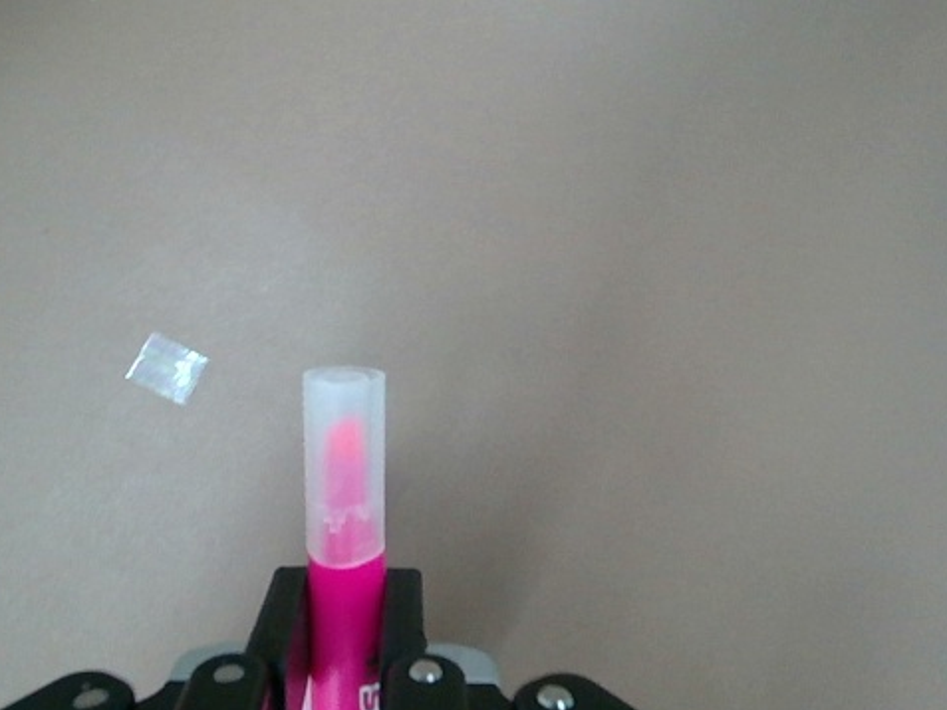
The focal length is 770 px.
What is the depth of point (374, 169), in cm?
38.9
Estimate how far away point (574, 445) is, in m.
0.379
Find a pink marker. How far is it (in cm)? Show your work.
Pixel: (344, 399)
Edge pixels: (310, 579), (384, 579)
Size in pixels = 384 - 310 = 74 px
Physical size ≈ 1.4 cm
Depth = focal length × physical size / size in pixels = 770 × 1.4 / 74 = 14.6 cm
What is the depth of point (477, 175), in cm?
39.6
